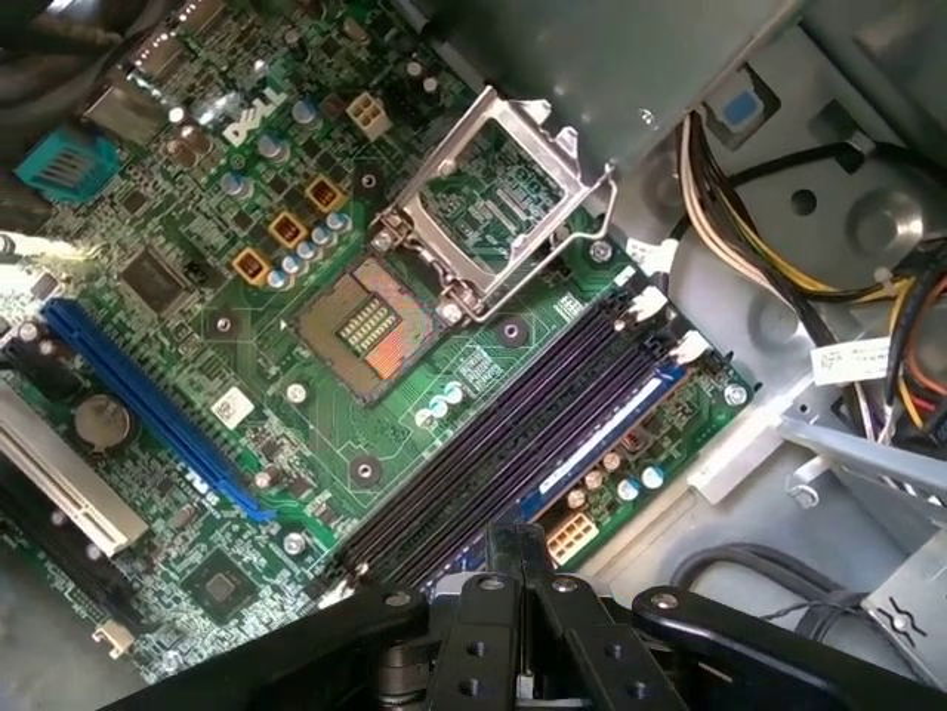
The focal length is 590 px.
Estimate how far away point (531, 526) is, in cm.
15.7
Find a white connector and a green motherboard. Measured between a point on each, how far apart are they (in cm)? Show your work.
White connector: pixel (366, 110), depth ≈ 19.8 cm
Green motherboard: pixel (169, 262), depth ≈ 21.5 cm
Offset in the image plane ≈ 9.0 cm
Depth offset = 21.5 - 19.8 = 1.7 cm
Distance = √(offset in the image plane² + depth offset²) = √(9.0² + 1.7²) = 9.2 cm
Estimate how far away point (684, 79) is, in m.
0.121
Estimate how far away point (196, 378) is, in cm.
21.7
